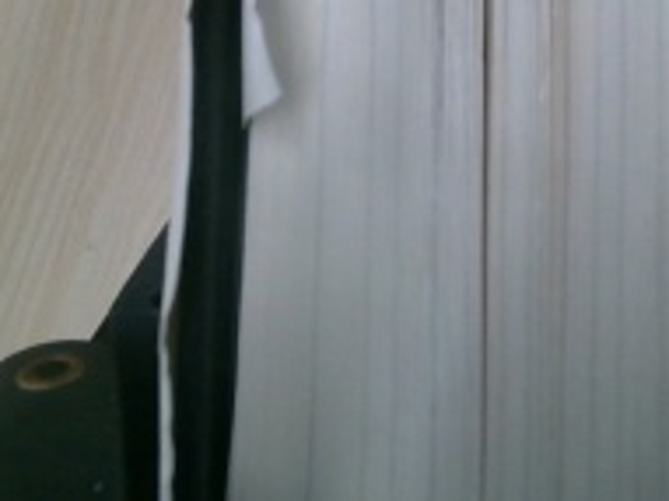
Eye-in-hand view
- Work out how far the spot at pixel (x=120, y=64) is from the camera's viewpoint. Use cm. Format: JSON
- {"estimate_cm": 28.1}
- what is distance between the spot at pixel (x=96, y=408) and the spot at pixel (x=26, y=61)
Use cm. Format: JSON
- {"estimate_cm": 24.9}
- From where the camera stands, is the spot at pixel (x=96, y=408) or the spot at pixel (x=173, y=1) closer? Format: JSON
- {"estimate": "spot at pixel (x=96, y=408)"}
- In the actual world, the spot at pixel (x=50, y=61) is how far from the spot at pixel (x=1, y=352)? Use cm. Format: JSON
- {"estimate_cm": 10.7}
- Is the spot at pixel (x=26, y=61) nearer than 10 centimetres to the camera or not? Format: JSON
- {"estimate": false}
- If I'm looking through this camera, how far away is the spot at pixel (x=1, y=352)? Use cm. Format: JSON
- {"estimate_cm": 27.0}
